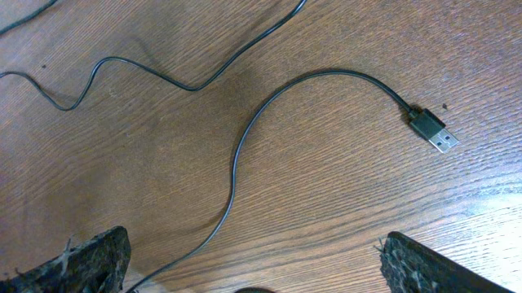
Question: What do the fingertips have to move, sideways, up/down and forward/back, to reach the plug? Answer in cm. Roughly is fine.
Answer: right: 11, up: 1 and forward: 9

